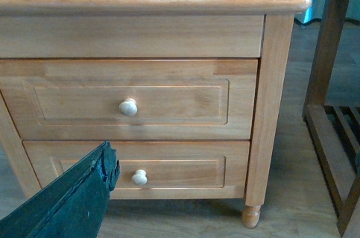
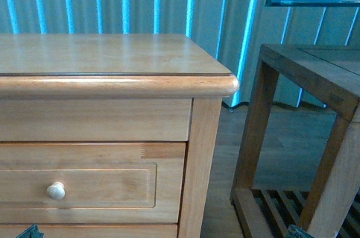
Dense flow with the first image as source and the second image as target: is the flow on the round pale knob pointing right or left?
left
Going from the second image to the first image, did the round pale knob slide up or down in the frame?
up
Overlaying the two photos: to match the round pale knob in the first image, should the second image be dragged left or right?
right
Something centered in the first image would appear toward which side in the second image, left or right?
left
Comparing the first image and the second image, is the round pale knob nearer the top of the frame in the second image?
no
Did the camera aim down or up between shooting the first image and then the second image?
up
